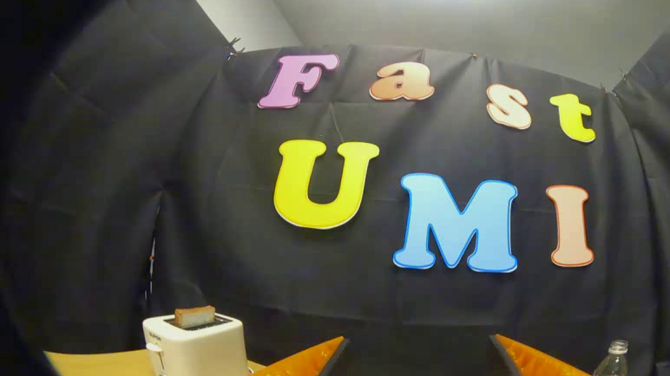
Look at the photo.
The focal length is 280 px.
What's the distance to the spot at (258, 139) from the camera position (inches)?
41.7 in
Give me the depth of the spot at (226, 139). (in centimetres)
111.7 cm
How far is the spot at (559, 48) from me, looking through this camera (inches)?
51.9 in
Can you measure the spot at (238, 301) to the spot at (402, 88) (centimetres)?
99.0 cm
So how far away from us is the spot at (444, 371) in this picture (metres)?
0.544 m
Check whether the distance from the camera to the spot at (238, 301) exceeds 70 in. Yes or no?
No
